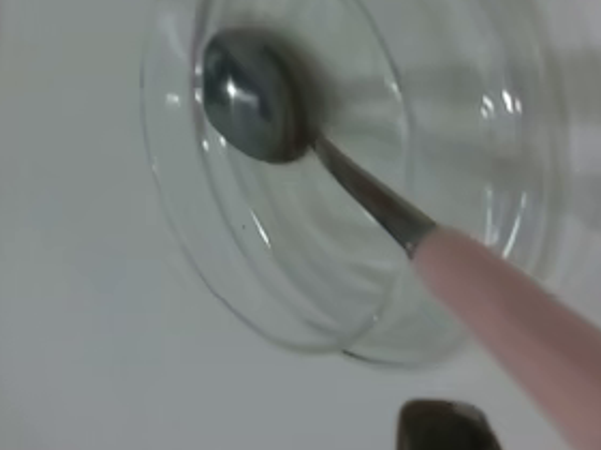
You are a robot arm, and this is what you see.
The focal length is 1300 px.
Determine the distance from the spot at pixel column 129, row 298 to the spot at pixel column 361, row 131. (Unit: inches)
4.1 inches
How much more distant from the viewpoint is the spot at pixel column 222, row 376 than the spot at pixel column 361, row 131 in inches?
2.3 inches
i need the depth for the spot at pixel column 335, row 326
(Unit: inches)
10.1 inches
